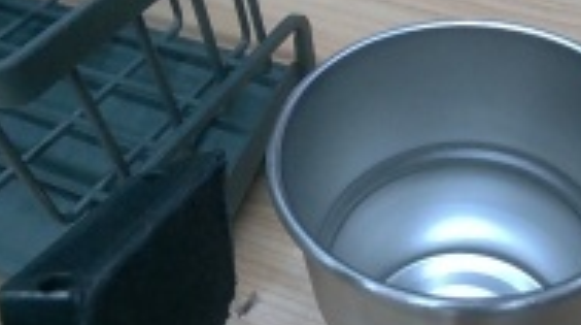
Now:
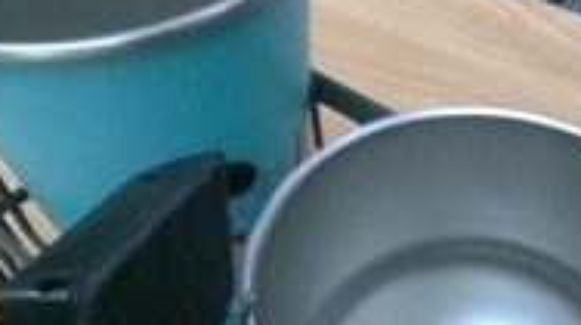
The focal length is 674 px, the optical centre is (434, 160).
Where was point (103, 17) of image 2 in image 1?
out of view
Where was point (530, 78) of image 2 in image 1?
out of view
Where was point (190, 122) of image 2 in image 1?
out of view
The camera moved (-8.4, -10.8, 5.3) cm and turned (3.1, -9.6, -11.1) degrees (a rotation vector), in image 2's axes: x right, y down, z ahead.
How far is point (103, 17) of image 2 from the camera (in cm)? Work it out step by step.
Same point in image 1: out of view, so can't triangulate
Estimated depth ~ 17.7 cm
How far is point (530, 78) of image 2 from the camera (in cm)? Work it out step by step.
Same point in image 1: out of view, so can't triangulate
Estimated depth ~ 36.5 cm
